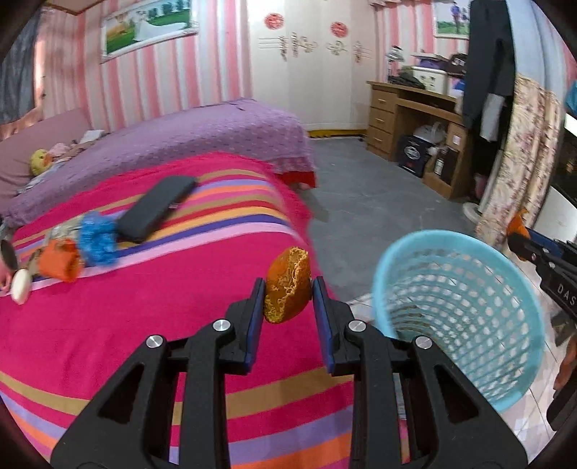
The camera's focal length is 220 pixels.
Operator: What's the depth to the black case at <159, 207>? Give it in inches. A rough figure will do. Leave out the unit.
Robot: 11
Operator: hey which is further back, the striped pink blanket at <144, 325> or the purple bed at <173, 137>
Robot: purple bed
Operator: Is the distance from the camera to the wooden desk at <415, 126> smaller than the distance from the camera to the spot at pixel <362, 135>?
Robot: yes
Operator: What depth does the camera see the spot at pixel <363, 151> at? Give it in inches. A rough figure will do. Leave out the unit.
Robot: 81
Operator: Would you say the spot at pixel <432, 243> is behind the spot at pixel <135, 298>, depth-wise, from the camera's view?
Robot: yes
